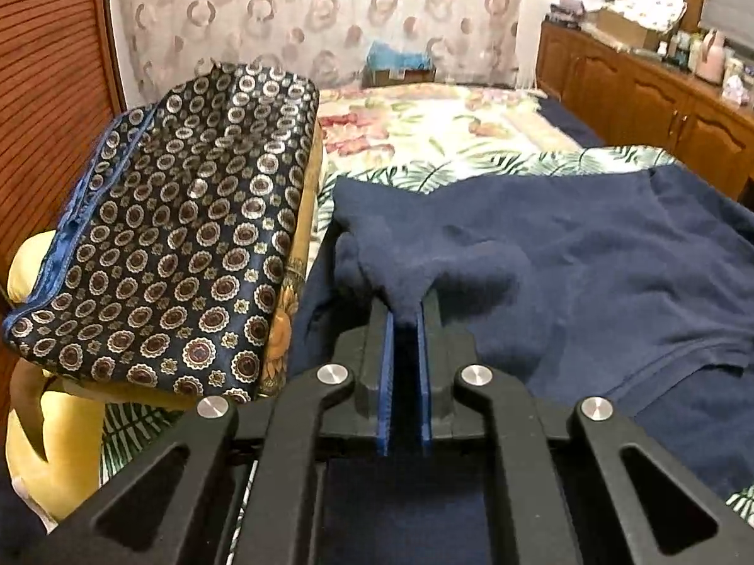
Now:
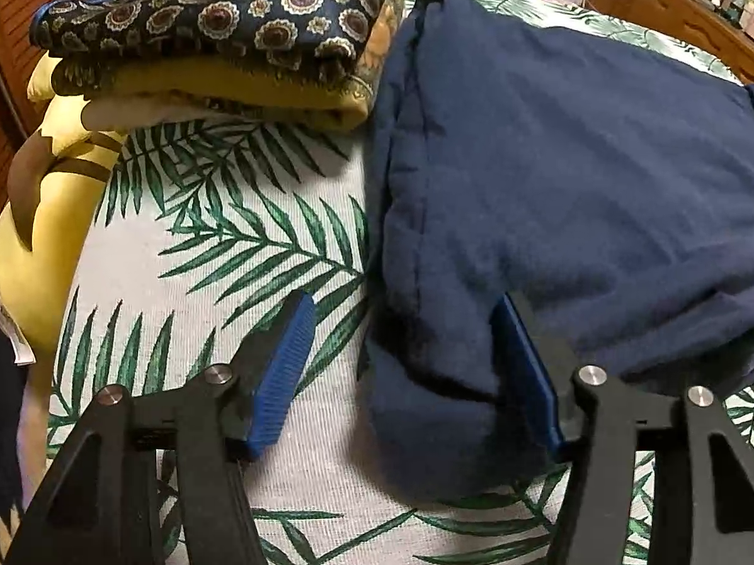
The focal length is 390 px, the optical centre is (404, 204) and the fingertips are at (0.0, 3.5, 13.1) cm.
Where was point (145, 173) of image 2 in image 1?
[128, 448]
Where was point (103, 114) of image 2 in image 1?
[77, 389]
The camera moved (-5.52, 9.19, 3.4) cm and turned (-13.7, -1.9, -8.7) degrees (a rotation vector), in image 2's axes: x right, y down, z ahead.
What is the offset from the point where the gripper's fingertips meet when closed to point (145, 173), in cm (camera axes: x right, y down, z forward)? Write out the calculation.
Match in image 1: (128, 448)
Lens distortion: too large to triangulate
Depth by eye: about 15.0 cm
Right of the camera: about -11.9 cm
Down from the camera: about -1.5 cm
From the fingertips = (right, down, depth) - fingertips = (-11.9, -1.5, 15.0) - (0.0, 3.5, 13.1) = (-11.9, -5.0, 1.9) cm
Would closing now pinch that exact spot? no
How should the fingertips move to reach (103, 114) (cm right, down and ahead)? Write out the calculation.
Match in image 1: (77, 389)
Lens distortion: too large to triangulate
Depth by eye: about 15.3 cm
Right of the camera: about -15.6 cm
Down from the camera: about -4.7 cm
From the fingertips = (right, down, depth) - fingertips = (-15.6, -4.7, 15.3) - (0.0, 3.5, 13.1) = (-15.6, -8.2, 2.2) cm
Would closing now pinch that exact spot? no
